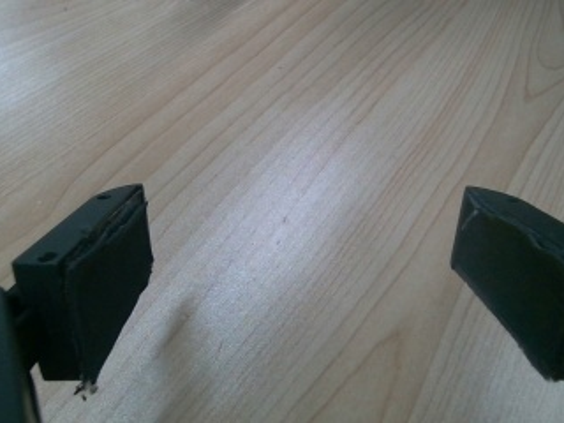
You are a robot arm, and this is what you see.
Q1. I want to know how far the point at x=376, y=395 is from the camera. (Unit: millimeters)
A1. 117

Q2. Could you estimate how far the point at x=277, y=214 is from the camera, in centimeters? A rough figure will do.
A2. 15

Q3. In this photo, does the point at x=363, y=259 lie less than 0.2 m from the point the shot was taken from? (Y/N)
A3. Y.

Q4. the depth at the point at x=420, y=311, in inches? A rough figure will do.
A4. 5

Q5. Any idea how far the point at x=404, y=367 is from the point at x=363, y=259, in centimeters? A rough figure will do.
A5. 4

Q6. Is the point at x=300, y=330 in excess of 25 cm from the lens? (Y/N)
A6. N.

